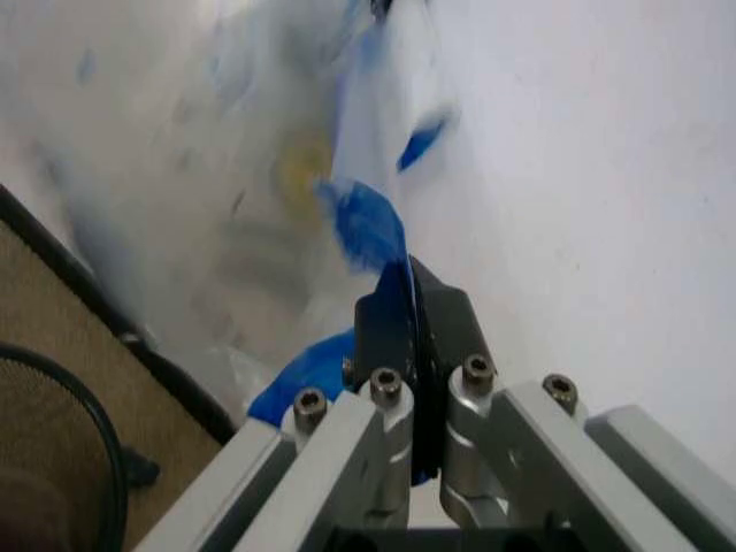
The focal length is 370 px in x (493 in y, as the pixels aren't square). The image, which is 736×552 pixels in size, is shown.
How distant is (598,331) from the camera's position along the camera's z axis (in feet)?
1.15

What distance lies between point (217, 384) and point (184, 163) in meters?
0.25

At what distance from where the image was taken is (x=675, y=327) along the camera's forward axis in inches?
12.84

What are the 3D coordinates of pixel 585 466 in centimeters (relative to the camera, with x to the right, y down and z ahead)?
(3.7, 2.4, 6.2)

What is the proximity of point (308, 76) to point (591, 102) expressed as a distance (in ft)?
0.82

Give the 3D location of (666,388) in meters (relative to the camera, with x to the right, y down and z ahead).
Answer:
(0.283, 0.077, 0.343)

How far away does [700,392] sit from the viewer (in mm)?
334

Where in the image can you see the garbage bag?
(362, 224)

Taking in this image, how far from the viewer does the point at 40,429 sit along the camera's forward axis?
494 mm

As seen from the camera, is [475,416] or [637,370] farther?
[637,370]

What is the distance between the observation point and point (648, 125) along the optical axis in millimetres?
294

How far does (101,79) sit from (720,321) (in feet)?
2.30

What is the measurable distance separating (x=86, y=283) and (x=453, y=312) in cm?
69.7

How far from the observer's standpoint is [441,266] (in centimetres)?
38.8

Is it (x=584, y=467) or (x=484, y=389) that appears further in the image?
(x=484, y=389)

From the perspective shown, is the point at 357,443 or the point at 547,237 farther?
the point at 547,237

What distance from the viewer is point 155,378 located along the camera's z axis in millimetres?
608

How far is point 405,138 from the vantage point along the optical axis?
0.36 metres
